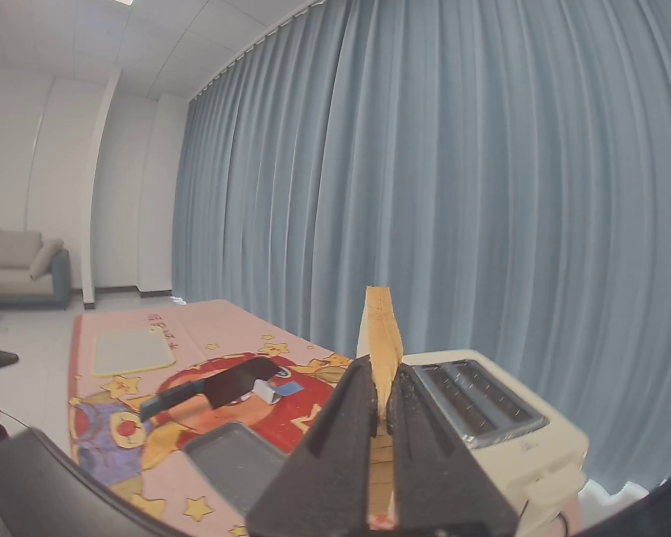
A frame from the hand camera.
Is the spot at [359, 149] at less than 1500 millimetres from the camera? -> yes
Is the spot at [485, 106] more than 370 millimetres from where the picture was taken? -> yes
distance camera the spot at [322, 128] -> ~1294 millimetres
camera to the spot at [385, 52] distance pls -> ~1041 millimetres
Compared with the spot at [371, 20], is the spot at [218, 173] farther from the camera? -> yes
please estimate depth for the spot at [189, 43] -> ~1876 millimetres
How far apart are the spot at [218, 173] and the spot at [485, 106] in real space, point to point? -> ~2323 millimetres
